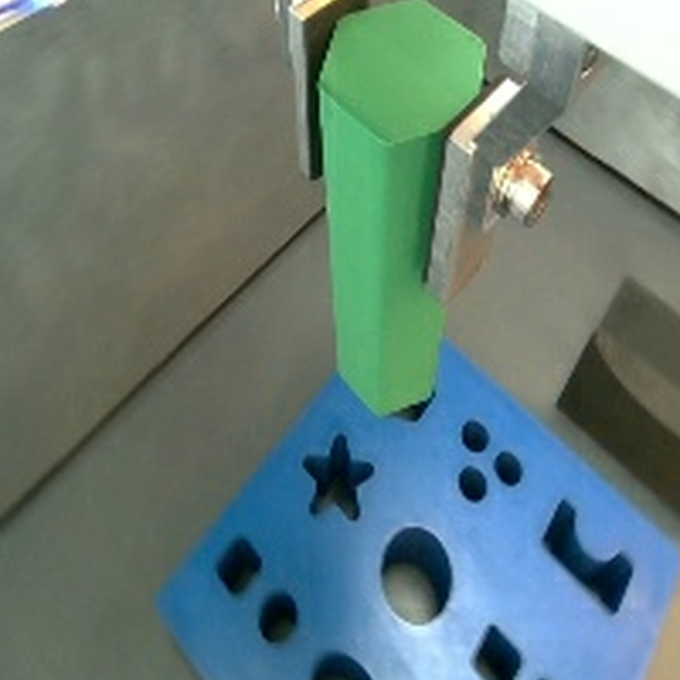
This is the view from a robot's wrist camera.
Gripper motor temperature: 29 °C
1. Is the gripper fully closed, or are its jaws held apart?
Its jaws are held apart, closed onto a green hexagonal bar between them.
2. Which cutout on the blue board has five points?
The star-shaped hole.
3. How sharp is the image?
It is slightly soft and low in resolution, but the main shapes are clear.
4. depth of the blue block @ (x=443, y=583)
~342 mm
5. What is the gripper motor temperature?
29 °C
